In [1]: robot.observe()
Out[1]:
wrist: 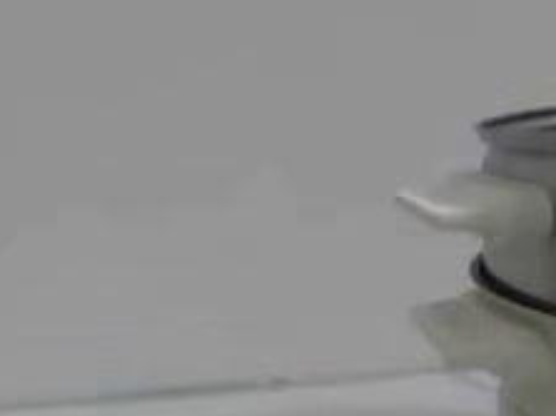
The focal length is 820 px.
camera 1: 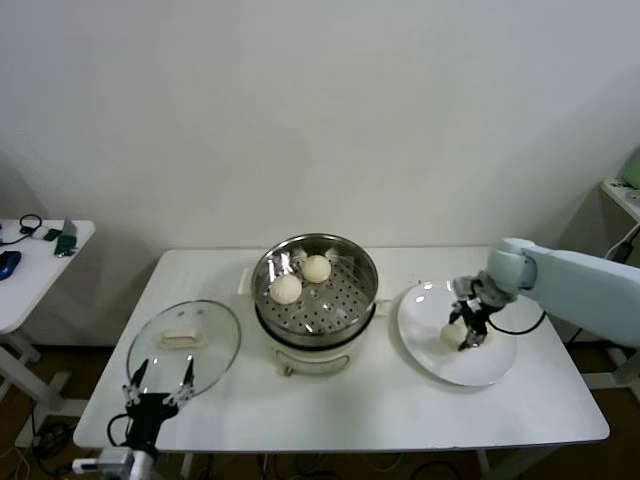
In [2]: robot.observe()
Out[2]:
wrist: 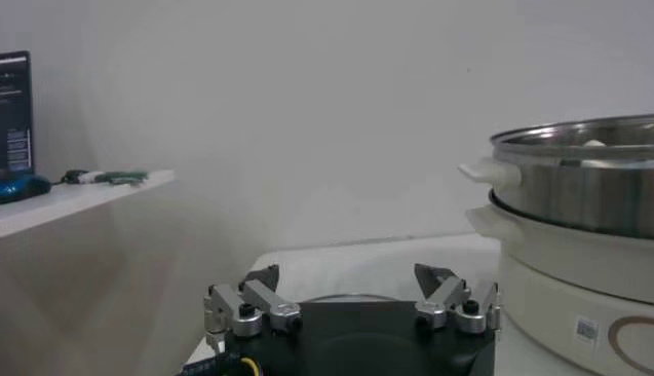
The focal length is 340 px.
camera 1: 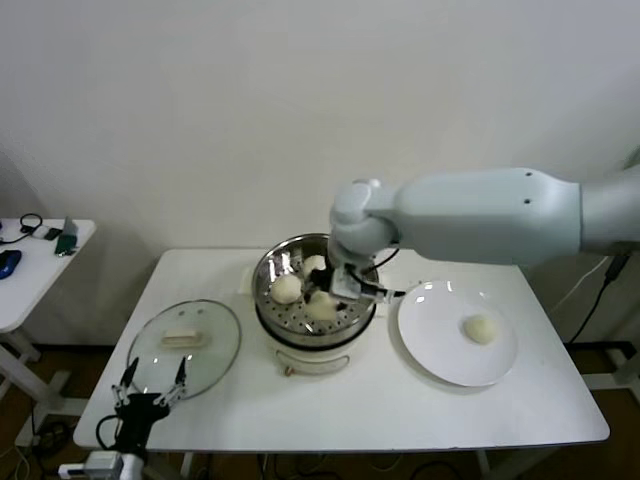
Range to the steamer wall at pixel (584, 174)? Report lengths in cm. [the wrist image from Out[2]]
27 centimetres
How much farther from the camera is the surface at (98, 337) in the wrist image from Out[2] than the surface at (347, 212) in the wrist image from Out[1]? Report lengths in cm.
13 centimetres
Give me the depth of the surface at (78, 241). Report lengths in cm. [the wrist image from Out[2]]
78 centimetres
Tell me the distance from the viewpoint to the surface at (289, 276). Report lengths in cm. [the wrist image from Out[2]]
61 centimetres
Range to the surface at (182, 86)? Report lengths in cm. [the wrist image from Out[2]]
69 centimetres
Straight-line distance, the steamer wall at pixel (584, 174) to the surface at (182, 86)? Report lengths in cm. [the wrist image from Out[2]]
68 centimetres
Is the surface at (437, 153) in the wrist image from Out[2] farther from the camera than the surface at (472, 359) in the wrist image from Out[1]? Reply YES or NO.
YES
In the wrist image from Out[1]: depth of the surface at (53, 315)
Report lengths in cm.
68 centimetres
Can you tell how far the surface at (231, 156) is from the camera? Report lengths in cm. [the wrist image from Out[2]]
71 centimetres
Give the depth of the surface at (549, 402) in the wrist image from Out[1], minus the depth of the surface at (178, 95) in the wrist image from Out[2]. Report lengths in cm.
-32 centimetres
